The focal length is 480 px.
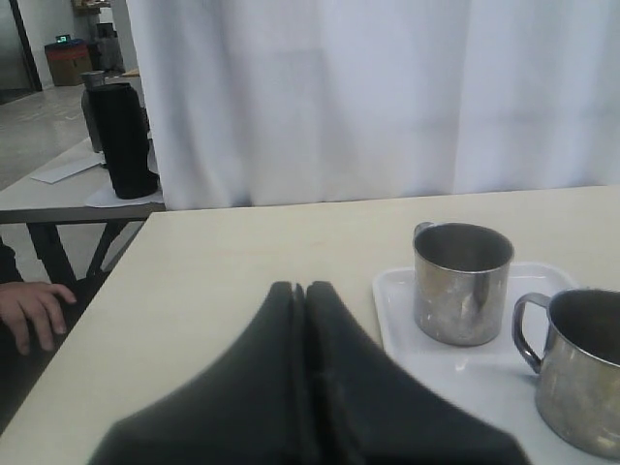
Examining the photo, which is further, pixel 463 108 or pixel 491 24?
pixel 463 108

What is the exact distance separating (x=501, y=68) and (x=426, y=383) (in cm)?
43.9

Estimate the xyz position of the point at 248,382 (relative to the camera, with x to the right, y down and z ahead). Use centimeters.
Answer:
(-0.9, 2.5, 7.0)

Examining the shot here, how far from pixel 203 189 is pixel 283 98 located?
0.194m

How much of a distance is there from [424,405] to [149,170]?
2.719 feet

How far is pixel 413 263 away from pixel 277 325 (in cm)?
49.5

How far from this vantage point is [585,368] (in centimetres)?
30.2

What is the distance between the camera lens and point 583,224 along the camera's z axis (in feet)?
2.031

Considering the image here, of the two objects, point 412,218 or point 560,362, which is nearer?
point 560,362

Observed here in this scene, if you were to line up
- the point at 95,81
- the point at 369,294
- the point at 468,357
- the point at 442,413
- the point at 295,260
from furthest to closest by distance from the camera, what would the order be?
the point at 95,81
the point at 295,260
the point at 369,294
the point at 468,357
the point at 442,413

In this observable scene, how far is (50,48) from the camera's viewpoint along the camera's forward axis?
448.3cm

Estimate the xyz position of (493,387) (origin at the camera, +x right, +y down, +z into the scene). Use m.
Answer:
(0.149, 0.141, 0.385)

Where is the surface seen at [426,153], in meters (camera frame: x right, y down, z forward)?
(0.175, -0.084, 0.702)

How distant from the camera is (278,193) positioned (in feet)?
2.433

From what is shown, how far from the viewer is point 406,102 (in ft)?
2.173

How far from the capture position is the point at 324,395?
71 mm

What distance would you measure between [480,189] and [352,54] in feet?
0.942

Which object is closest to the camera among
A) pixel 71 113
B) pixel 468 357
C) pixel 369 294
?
pixel 468 357

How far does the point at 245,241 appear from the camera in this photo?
0.647m

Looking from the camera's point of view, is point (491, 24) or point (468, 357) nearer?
point (468, 357)

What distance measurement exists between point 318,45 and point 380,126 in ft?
0.470

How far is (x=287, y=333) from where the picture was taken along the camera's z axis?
0.288 feet

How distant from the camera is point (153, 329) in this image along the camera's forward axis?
48.8 centimetres
